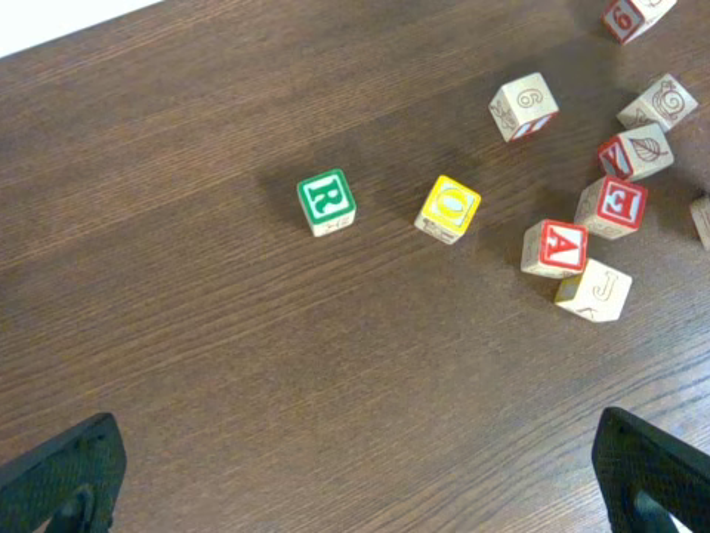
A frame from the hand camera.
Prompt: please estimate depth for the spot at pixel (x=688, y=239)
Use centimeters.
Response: Close to 33.7cm.

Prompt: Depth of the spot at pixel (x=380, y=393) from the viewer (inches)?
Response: Looks like 12.2in.

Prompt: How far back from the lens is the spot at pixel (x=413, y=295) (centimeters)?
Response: It's roughly 32.3cm from the lens.

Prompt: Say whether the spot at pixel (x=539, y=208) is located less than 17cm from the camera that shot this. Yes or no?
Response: no

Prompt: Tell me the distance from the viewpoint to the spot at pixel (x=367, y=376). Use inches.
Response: The depth is 12.3in.

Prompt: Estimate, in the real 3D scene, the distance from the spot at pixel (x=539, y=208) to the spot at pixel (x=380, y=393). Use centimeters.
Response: ~16.9cm

